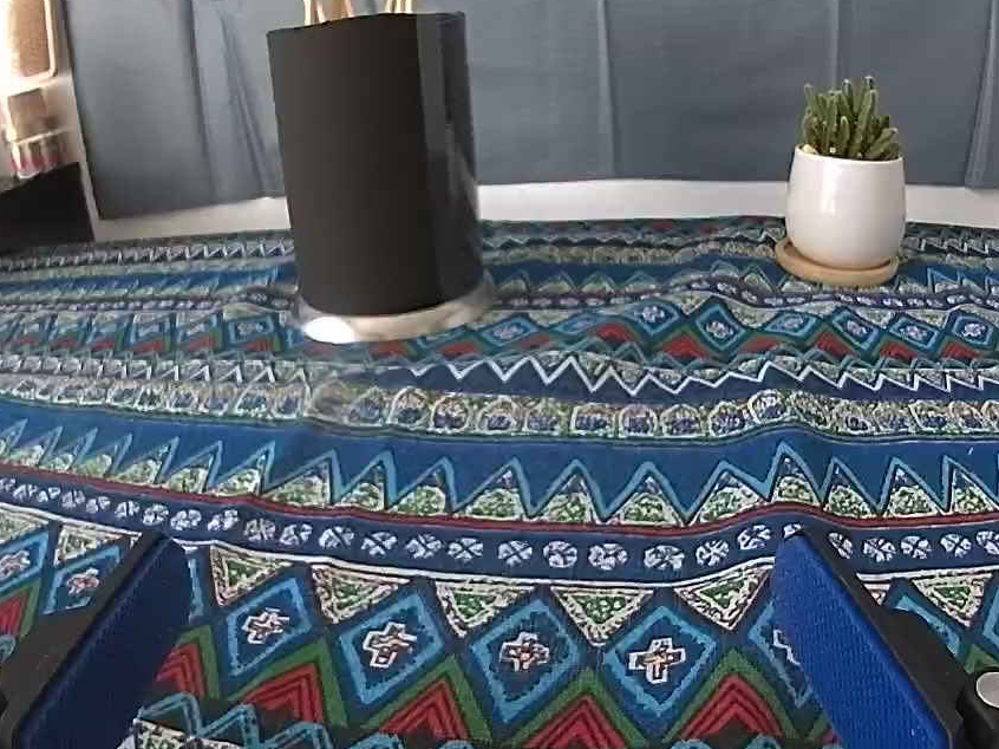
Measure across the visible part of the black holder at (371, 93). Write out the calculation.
True size ≈ 10.1 cm
Edges: (285, 186), (474, 168)
Size in the image = √((474 − 285)² + (186 − 168)²) = 190 px
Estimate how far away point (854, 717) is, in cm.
7.6
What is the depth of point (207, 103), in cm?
68.6
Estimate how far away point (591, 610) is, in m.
0.192
